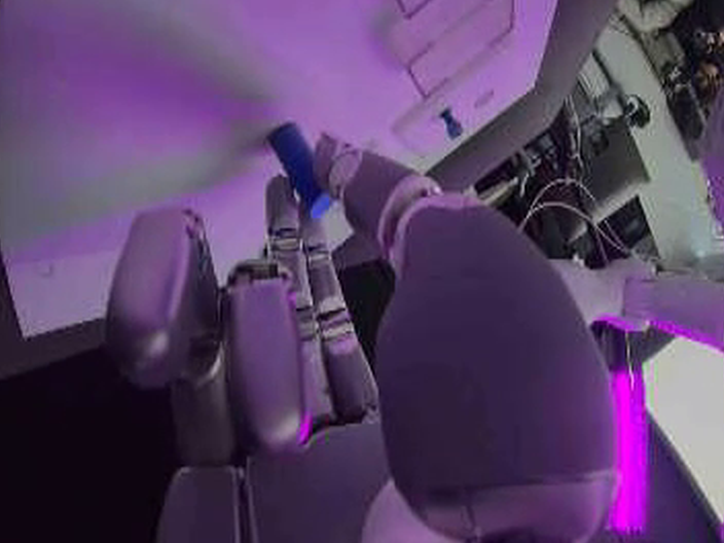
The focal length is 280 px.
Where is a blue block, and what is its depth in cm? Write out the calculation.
Position in the image: (286, 140)
Edges: (280, 126), (323, 212)
Size in the image = √((323 - 280)² + (212 - 126)²) = 96 px
True size ≈ 4.2 cm
Depth = focal length × true size / size in the image = 280 × 4.2 / 96 = 12.2 cm
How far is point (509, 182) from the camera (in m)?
1.561
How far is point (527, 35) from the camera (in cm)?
18.5
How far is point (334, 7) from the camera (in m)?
0.094
